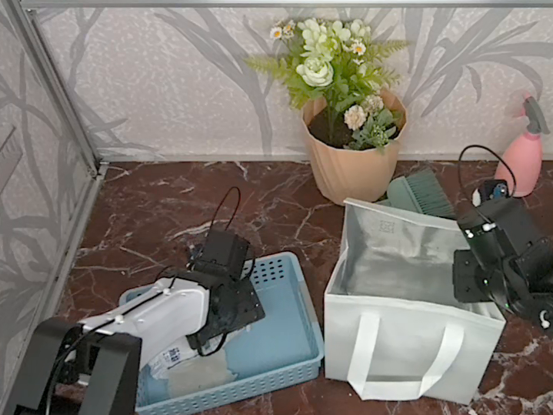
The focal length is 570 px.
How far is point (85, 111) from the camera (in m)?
1.172
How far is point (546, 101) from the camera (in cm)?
117.4
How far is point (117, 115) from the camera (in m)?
1.184
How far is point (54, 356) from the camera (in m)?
0.486
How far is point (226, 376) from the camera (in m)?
0.900
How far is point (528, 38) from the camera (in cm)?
106.4
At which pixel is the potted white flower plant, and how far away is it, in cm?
(352, 120), 103.2 cm
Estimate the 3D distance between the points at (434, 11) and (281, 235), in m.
0.503
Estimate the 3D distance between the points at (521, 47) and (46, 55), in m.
0.884
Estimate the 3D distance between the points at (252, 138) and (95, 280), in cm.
43.7
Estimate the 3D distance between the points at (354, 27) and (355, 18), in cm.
3.0
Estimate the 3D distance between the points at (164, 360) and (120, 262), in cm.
25.3
